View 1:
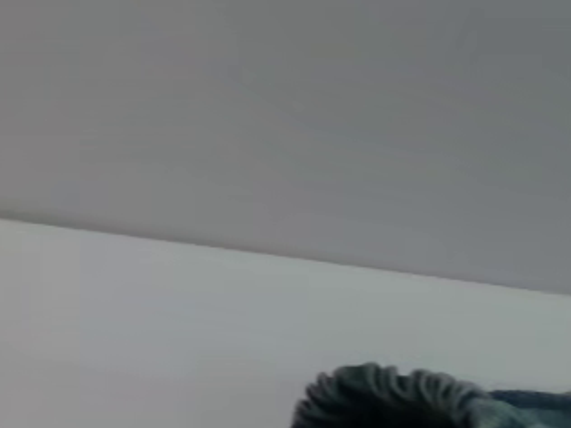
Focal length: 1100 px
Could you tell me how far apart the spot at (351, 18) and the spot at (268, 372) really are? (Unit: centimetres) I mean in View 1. 11.9
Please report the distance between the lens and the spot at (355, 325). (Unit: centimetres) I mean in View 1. 40.3
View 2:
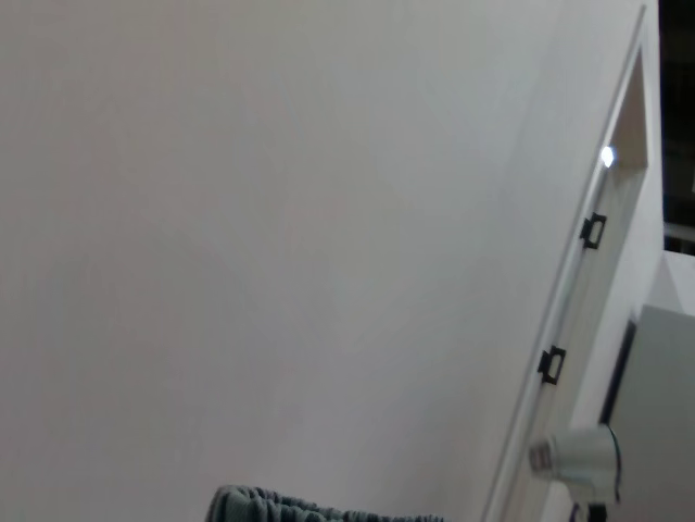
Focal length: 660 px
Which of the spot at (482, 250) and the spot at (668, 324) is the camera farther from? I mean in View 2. spot at (668, 324)
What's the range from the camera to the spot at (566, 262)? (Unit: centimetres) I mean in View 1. 44.6
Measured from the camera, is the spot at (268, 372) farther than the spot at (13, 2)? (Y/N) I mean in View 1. Y
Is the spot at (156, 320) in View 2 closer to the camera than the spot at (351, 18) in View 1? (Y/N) N
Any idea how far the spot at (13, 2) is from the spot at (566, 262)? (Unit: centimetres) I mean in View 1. 24.2
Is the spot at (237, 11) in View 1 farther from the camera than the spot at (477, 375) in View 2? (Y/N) N
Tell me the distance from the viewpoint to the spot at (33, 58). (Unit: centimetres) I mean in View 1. 33.3
